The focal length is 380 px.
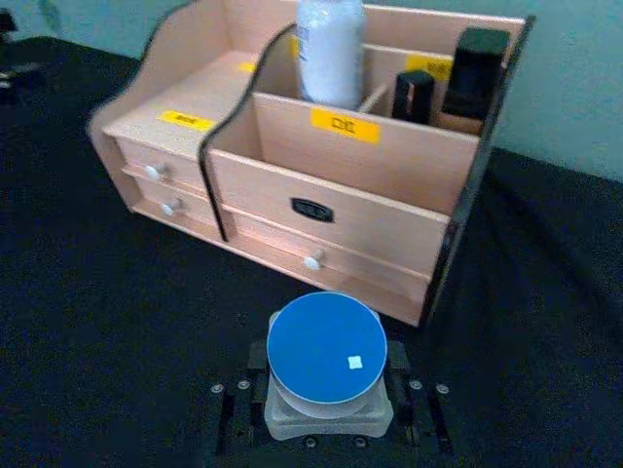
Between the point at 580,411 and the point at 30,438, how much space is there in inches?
12.35

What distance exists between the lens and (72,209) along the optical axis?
0.36 metres

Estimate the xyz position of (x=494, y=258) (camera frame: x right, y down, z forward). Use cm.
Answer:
(14.0, 1.9, 28.8)

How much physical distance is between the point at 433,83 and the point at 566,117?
193 millimetres

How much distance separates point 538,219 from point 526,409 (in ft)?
0.52

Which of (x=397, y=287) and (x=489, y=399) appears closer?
(x=489, y=399)

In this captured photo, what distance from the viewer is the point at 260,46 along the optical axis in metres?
0.38

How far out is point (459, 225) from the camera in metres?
0.19

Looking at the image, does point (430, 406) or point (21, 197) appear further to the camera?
point (21, 197)

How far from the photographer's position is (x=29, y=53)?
66.9 centimetres

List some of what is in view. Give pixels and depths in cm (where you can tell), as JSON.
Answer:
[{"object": "tiered storage box", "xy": [341, 190], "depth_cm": 21.8}, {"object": "jar", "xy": [326, 349]}]

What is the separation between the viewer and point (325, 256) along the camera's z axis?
273mm

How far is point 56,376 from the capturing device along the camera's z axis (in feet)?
0.81

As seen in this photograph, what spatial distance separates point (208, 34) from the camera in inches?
14.35

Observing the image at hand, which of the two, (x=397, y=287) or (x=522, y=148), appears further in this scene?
(x=522, y=148)

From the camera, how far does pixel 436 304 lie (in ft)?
0.87

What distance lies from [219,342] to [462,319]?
163 millimetres

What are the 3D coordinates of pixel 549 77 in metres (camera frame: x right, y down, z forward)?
(0.212, -0.138, 0.335)
